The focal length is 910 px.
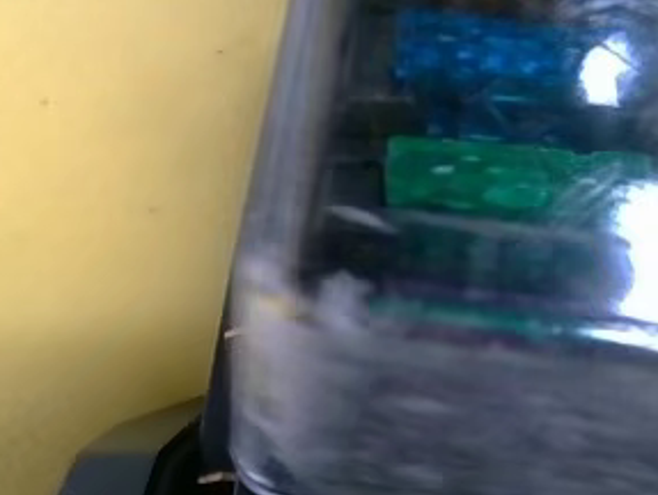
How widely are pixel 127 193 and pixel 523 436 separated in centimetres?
7.8

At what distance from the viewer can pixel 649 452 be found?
5.9 centimetres

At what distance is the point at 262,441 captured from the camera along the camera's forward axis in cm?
6.1

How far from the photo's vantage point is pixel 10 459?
0.10 meters

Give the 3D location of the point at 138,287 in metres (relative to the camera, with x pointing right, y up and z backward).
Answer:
(-0.023, -0.005, -0.112)

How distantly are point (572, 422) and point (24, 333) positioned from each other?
0.07 metres

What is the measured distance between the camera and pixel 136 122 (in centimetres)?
13.3

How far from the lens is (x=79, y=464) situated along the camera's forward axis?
7.4 centimetres

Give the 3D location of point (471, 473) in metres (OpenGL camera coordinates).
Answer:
(0.010, -0.016, -0.062)

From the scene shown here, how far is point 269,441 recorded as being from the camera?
61 millimetres

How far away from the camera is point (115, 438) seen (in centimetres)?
7.8

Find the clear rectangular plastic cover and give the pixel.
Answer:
(601, 147)

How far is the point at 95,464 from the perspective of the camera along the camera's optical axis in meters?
0.07
